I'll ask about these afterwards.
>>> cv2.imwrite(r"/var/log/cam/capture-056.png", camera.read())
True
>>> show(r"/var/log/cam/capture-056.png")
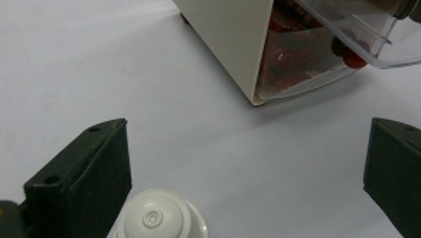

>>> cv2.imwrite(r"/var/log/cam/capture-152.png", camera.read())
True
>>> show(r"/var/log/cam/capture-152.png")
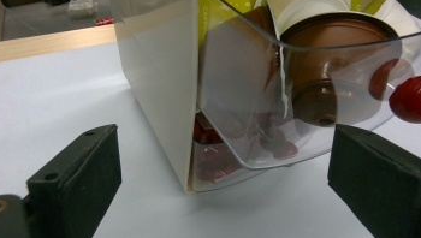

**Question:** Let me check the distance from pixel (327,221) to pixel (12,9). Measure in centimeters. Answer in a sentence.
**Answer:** It's about 228.6 centimetres.

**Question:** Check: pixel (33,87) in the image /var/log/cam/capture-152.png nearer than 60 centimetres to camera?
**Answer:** yes

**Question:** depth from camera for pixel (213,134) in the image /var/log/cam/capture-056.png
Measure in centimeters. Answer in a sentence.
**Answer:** The depth is 22.8 centimetres.

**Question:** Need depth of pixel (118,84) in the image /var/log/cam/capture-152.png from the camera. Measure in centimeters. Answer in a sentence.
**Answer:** Pixel (118,84) in the image /var/log/cam/capture-152.png sits about 29.7 centimetres away.

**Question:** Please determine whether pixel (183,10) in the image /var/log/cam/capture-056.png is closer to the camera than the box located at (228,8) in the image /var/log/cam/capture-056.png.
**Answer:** no

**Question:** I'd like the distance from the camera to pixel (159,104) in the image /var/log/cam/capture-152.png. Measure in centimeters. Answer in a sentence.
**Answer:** It's roughly 18.4 centimetres from the lens.

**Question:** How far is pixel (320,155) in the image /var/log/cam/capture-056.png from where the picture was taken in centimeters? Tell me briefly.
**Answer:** Roughly 21.7 centimetres.

